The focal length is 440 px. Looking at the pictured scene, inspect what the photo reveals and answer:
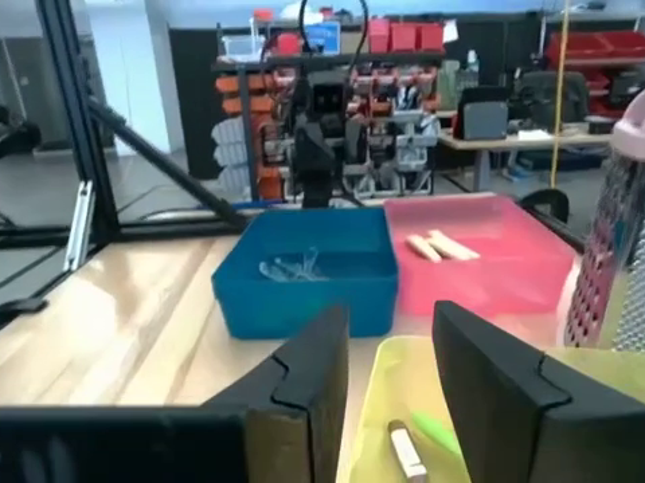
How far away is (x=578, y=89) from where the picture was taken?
2890mm

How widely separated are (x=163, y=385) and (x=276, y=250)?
11.47 inches

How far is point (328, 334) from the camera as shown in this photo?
3.32 inches

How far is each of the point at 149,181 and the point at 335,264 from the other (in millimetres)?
3388

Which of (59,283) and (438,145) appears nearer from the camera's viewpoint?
(59,283)

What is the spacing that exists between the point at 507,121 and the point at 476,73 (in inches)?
68.13

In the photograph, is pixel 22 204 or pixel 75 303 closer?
pixel 75 303

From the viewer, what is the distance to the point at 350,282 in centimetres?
40.6

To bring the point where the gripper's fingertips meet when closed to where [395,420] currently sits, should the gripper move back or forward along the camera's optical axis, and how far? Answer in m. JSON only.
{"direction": "forward", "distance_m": 0.206}

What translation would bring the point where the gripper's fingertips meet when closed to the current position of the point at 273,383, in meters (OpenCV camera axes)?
(-0.025, 0.001, -0.043)

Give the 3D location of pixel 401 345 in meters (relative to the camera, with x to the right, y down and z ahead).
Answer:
(0.056, 0.074, 0.306)

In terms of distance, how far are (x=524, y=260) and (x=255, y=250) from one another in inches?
13.15

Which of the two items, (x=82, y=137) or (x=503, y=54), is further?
(x=503, y=54)

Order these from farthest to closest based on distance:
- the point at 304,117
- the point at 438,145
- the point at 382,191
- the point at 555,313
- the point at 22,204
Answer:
the point at 22,204, the point at 438,145, the point at 382,191, the point at 304,117, the point at 555,313

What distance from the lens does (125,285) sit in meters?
0.592

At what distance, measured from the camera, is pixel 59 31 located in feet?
2.131

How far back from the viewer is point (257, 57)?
2363 millimetres

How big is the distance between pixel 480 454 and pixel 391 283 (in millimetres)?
331

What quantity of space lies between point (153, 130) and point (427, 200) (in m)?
3.936

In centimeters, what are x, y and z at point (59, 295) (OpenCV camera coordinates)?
(-33.3, 6.9, 57.4)

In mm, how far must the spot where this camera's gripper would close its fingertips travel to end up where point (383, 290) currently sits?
304

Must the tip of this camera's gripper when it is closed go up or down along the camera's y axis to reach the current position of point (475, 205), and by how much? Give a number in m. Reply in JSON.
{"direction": "up", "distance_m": 0.076}

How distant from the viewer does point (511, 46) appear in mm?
3778

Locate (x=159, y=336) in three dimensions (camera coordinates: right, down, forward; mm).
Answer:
(-169, 99, 463)

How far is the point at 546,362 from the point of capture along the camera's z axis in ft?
0.227

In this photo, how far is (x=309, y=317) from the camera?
1.399 feet

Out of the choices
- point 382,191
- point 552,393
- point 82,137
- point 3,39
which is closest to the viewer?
point 552,393
